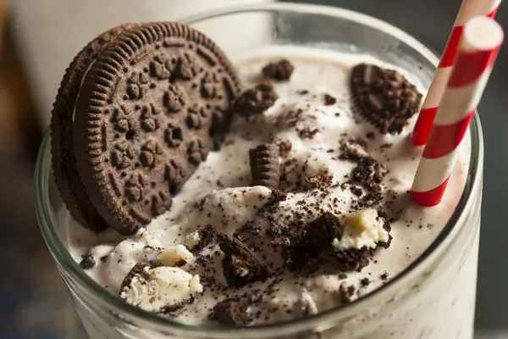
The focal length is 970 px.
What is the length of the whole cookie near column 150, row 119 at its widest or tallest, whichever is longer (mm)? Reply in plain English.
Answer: The span of the whole cookie near column 150, row 119 along its longest direction is 44 mm.
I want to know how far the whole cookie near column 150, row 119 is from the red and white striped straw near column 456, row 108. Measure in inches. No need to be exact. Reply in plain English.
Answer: The direct distance between the whole cookie near column 150, row 119 and the red and white striped straw near column 456, row 108 works out to 3 in.
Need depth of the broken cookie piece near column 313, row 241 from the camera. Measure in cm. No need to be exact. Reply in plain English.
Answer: The distance from the camera to the broken cookie piece near column 313, row 241 is 19 cm.
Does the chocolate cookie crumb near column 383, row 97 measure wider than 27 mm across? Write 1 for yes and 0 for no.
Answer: 0
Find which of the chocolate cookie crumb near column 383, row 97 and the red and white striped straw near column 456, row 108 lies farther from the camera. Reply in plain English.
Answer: In terms of distance to the camera, between the chocolate cookie crumb near column 383, row 97 and the red and white striped straw near column 456, row 108 the larger belongs to the chocolate cookie crumb.
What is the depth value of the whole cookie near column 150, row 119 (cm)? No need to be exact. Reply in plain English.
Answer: In this image, the depth of the whole cookie near column 150, row 119 is roughly 21 cm.
